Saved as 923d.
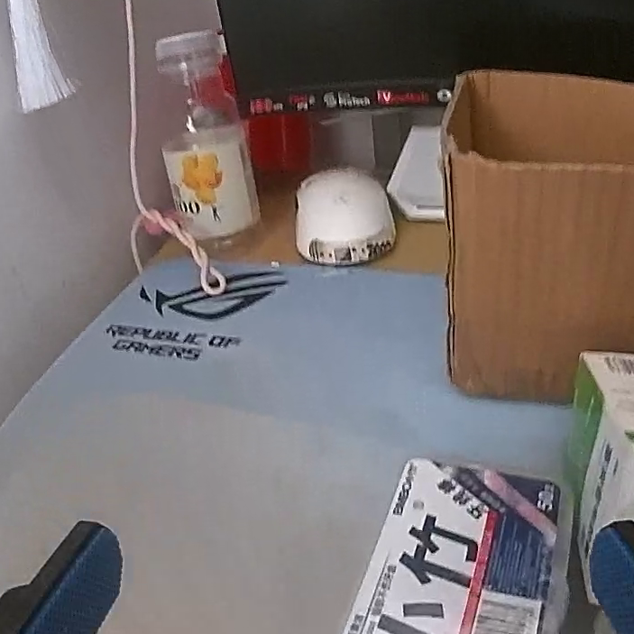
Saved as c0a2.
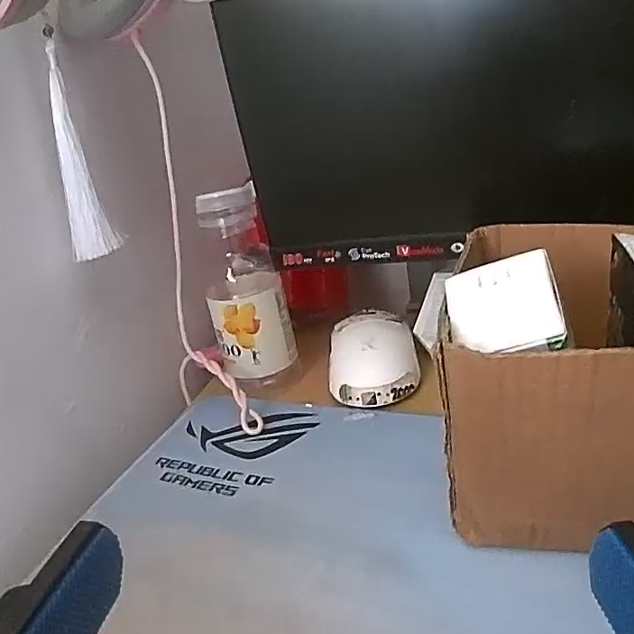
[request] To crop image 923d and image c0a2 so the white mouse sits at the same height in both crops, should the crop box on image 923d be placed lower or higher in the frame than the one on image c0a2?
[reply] Higher.
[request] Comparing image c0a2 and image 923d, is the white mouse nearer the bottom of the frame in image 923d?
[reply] No.
